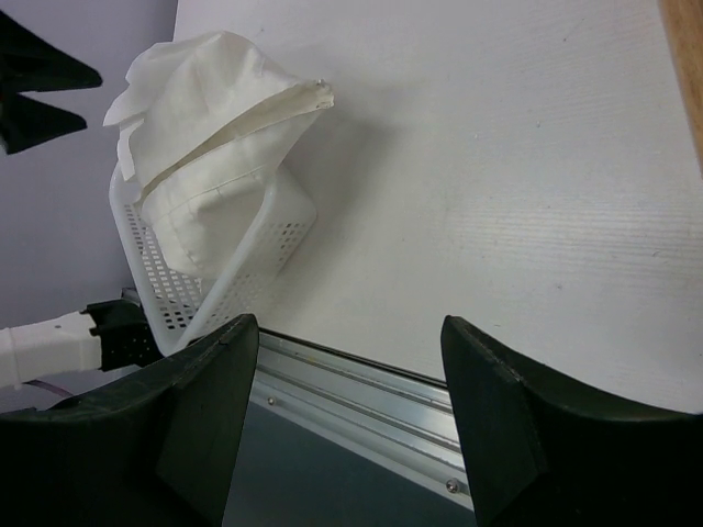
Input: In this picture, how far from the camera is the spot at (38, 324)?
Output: 494 millimetres.
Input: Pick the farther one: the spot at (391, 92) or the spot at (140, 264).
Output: The spot at (140, 264).
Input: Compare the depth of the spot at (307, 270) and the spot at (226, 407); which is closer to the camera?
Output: The spot at (226, 407).
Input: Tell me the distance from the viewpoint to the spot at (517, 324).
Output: 340 millimetres.
